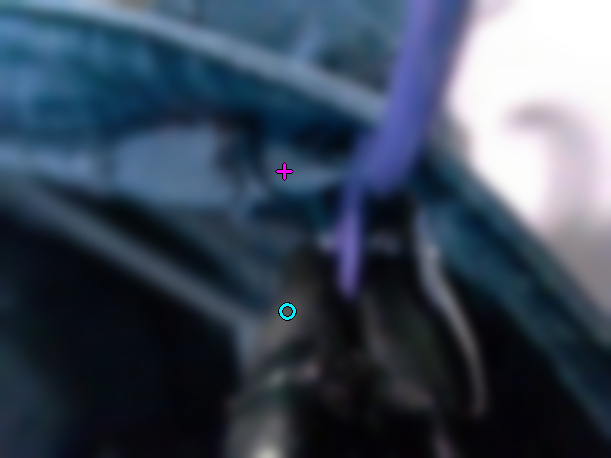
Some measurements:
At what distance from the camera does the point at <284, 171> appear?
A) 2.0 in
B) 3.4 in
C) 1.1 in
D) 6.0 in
B
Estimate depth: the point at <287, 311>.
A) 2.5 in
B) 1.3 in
A
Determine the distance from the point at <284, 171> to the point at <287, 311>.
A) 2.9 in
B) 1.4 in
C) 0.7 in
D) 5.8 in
B
